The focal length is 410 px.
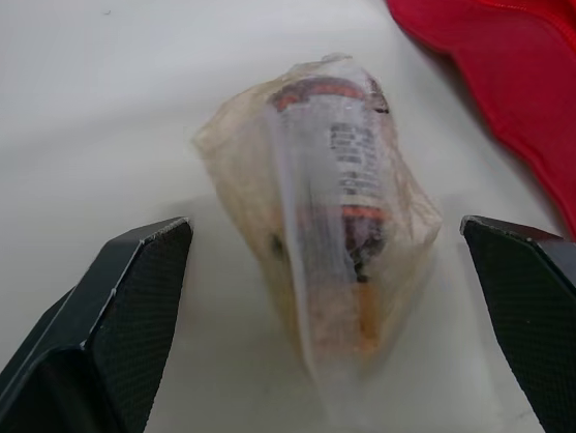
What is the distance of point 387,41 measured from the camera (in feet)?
0.443

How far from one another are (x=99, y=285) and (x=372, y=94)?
7.1 centimetres

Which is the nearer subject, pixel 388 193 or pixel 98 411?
pixel 98 411

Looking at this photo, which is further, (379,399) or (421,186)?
(421,186)

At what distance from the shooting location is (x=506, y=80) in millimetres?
122

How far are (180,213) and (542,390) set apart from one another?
0.283ft

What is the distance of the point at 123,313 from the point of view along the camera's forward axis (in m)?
0.066

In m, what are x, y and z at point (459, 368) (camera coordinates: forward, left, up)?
(0.093, -0.039, -0.035)

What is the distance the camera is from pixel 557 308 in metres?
0.067

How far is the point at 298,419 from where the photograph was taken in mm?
82

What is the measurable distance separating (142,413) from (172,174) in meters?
0.060

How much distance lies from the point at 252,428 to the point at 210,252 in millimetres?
41

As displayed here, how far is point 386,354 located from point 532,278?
0.035m

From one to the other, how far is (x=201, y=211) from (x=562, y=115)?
106mm

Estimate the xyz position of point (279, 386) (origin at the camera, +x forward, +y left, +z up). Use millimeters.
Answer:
(85, 2, -36)

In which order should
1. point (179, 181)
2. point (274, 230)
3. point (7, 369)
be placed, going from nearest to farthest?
point (7, 369) → point (274, 230) → point (179, 181)

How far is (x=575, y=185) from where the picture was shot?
108 mm

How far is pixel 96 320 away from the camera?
2.35 inches

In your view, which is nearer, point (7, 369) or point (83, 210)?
point (7, 369)

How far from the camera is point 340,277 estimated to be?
7.8 centimetres

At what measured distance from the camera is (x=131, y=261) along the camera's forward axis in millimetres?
70

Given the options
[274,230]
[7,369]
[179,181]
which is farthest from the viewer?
[179,181]

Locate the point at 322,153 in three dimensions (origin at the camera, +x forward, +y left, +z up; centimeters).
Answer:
(8.3, -0.7, 1.3)
